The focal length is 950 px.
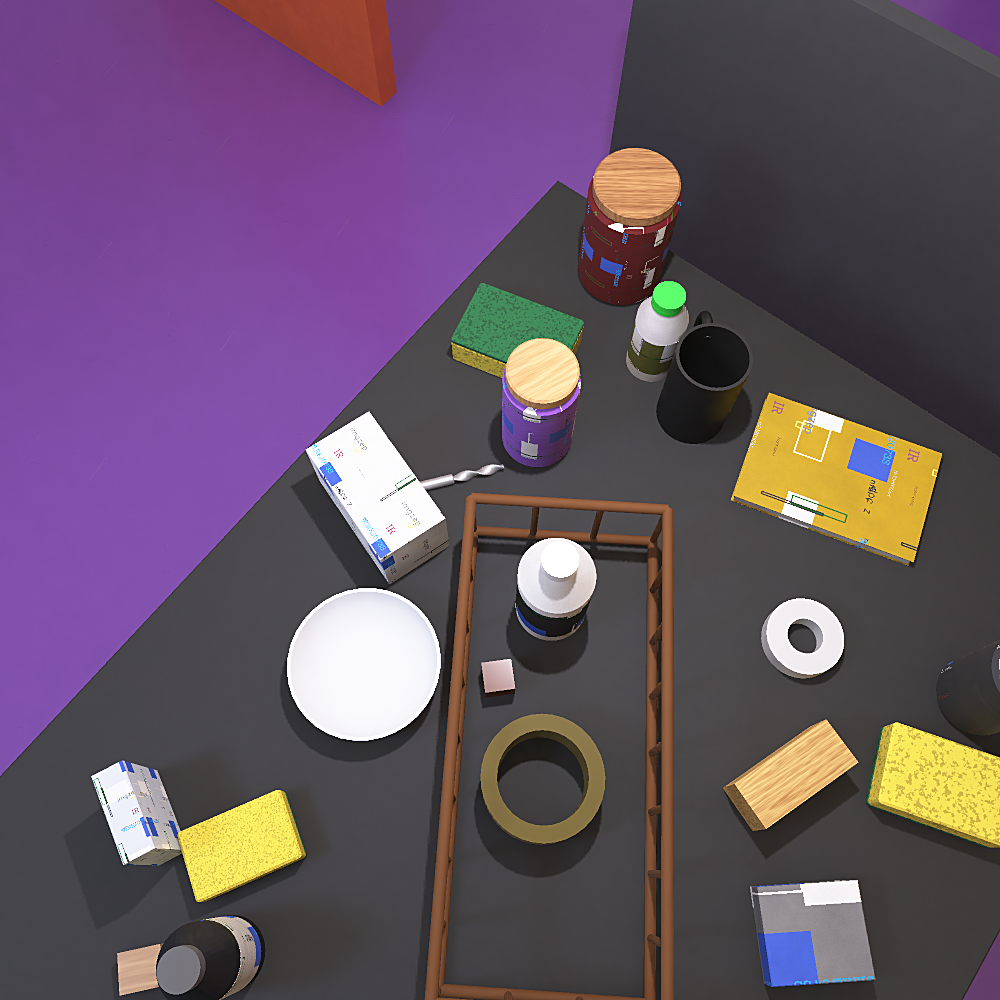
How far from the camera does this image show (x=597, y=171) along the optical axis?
2.918ft

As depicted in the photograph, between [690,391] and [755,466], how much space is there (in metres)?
0.121

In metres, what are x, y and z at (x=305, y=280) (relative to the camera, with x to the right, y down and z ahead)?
(-0.353, -0.398, 1.729)

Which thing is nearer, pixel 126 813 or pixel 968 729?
pixel 126 813

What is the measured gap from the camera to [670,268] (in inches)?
40.27

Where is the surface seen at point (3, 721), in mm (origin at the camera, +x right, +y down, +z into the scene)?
(-753, 336, 1444)

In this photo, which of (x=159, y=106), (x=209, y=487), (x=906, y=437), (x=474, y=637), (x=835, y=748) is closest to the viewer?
(x=835, y=748)

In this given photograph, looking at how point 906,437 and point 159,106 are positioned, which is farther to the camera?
point 159,106

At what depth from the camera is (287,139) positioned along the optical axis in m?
1.845

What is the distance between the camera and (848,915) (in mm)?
769

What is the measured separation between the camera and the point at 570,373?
81.9 centimetres

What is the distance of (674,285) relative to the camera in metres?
0.874

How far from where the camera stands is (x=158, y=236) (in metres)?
1.763

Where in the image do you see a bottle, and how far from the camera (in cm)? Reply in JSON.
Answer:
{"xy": [554, 588], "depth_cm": 76.8}

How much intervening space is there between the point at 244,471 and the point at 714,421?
3.065ft

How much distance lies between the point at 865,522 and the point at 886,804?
259mm

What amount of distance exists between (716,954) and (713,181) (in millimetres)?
808

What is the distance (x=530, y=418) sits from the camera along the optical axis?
0.835 metres
